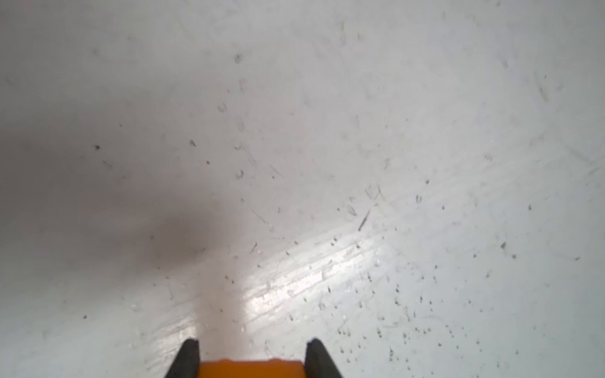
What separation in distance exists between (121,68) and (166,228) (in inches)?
2.62

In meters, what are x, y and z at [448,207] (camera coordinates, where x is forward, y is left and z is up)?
(0.176, -0.073, -0.008)

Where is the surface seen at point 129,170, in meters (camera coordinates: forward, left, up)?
(0.121, 0.075, 0.008)

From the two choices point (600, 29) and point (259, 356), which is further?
point (600, 29)

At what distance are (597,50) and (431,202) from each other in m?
0.125

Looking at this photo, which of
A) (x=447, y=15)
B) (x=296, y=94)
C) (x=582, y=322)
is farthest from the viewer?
(x=582, y=322)

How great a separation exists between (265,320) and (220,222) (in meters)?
0.051

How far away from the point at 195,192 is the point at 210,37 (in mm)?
64

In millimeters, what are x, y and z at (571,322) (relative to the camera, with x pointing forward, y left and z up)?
(216, -155, -74)

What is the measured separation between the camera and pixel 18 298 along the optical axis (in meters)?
0.111

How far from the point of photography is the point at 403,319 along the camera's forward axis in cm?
17.7

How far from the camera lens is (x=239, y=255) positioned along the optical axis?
14.2 centimetres

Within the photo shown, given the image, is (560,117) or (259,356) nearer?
(259,356)

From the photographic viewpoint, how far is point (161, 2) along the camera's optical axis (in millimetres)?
118

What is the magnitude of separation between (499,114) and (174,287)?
183 mm

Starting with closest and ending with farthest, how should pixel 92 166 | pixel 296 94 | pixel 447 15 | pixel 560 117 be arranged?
pixel 92 166, pixel 296 94, pixel 447 15, pixel 560 117

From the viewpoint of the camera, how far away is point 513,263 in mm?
196

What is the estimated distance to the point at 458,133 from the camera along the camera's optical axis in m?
0.172

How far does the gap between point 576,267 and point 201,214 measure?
0.219 metres

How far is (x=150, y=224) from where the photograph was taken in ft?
0.417

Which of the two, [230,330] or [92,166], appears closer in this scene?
[92,166]

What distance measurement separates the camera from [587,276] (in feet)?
0.707

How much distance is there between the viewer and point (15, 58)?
10.2 centimetres
